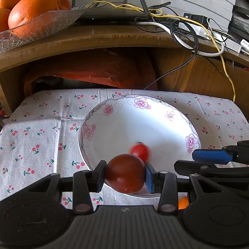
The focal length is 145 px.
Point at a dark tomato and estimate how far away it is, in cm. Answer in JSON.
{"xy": [125, 173], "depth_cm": 12.6}
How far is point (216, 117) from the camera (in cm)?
29.4
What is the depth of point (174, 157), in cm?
21.6
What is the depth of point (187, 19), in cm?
24.0
